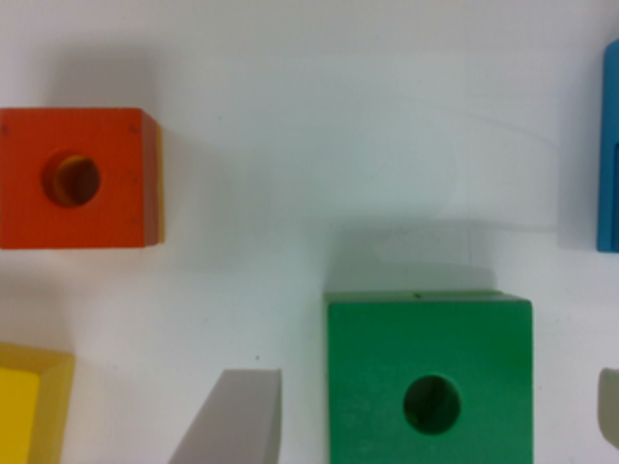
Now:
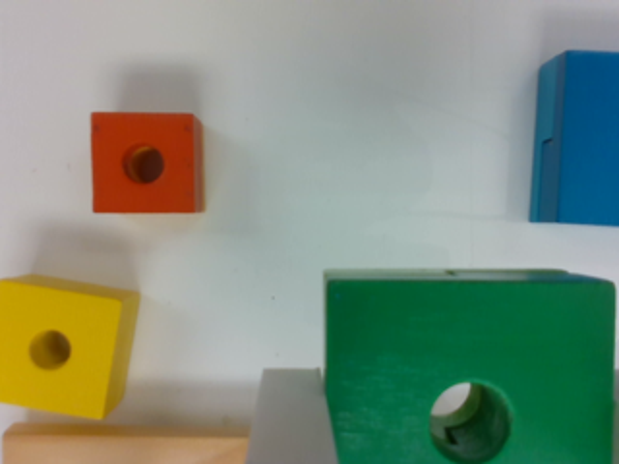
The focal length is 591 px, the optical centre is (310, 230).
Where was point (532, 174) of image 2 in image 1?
[599, 190]
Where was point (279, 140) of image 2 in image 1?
[263, 146]
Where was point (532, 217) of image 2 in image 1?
[602, 244]
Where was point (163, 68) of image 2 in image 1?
[106, 52]
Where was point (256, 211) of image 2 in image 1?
[233, 242]
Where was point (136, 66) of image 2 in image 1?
[70, 49]
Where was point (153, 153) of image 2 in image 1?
[89, 164]
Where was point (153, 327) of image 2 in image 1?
[93, 401]
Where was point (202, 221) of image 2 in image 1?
[159, 255]
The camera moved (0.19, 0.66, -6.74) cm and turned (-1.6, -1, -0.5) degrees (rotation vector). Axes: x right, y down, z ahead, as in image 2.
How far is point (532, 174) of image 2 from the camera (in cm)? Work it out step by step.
Same point in image 1: (599, 190)
Lens distortion: small
Without the rotation = (599, 190) rotated by (1.6, 1, 0.5) degrees = (613, 176)
Shift in x = 613 - 532 = 81 px
Pixels from centre = 613 - 310 = 303 px
Depth = (focal length · move right - pixels from centre · move ahead) / shift = (591 · 0.19 - 303 · (-6.74)) / 81 = (112.29 - (-2042.22)) / 81 = 2154.51 / 81 = 26.6 cm
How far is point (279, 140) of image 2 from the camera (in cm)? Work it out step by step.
Same point in image 1: (263, 146)
Lens distortion: small
Without the rotation = (263, 146) rotated by (1.6, 1, 0.5) degrees = (274, 129)
Shift in y = 129 - 140 = -11 px
Pixels from centre = 129 - 230 = -101 px
Depth = (focal length · move down - pixels from centre · move ahead) / shift = (591 · 0.66 - (-101) · (-6.74)) / (-11) = (390.06 - 680.74) / (-11) = -290.68 / (-11) = 26.4 cm
